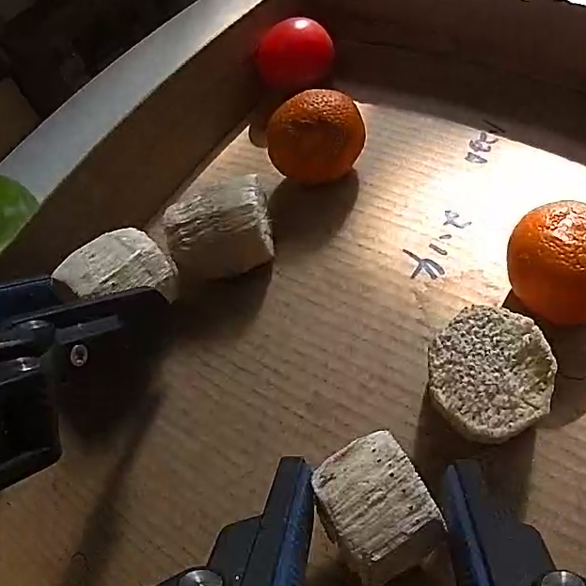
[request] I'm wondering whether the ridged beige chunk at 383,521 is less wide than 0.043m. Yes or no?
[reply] Yes.
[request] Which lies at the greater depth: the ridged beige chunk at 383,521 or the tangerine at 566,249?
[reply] tangerine
